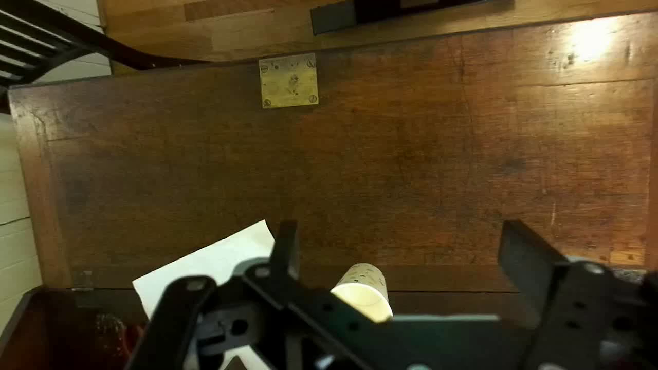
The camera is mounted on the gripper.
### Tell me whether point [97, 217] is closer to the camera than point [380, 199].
No.

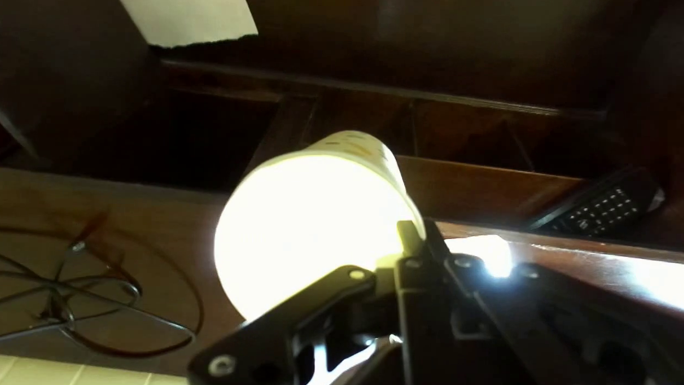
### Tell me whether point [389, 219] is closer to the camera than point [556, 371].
No.

